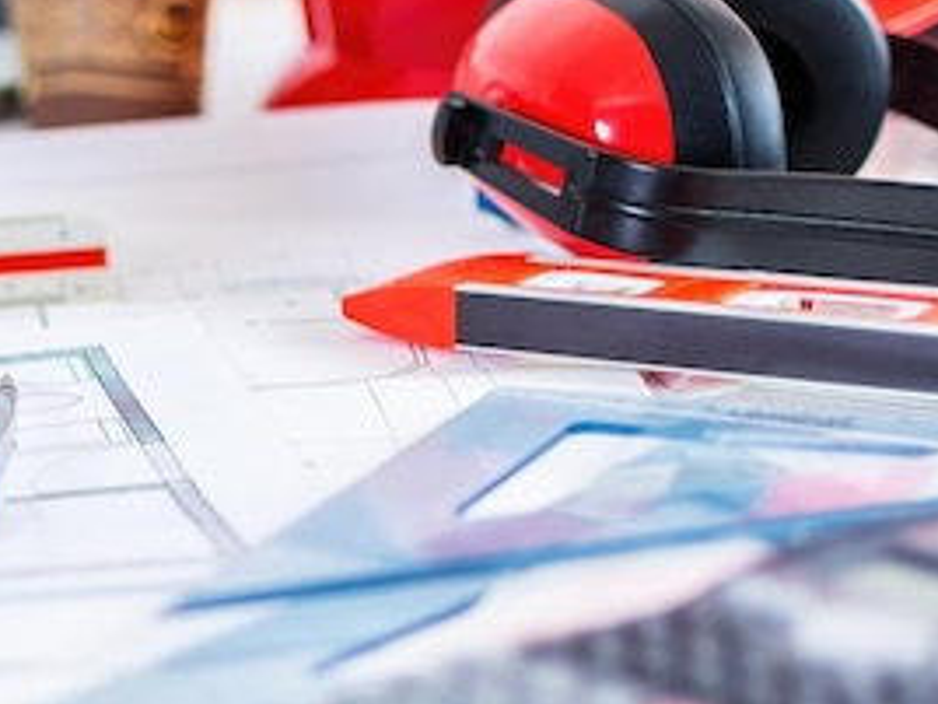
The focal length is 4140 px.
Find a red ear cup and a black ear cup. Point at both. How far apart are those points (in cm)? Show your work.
Red ear cup: at (624, 64), depth ≈ 99.8 cm
Black ear cup: at (796, 43), depth ≈ 102.7 cm
Difference across the image ≈ 4.8 cm
Depth difference = 102.7 - 99.8 = 2.9 cm
Distance = √(difference across the image² + depth difference²) = √(4.8² + 2.9²) = 5.6 cm
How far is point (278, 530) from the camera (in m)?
0.838
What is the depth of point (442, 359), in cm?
95.4
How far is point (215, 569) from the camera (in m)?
0.820
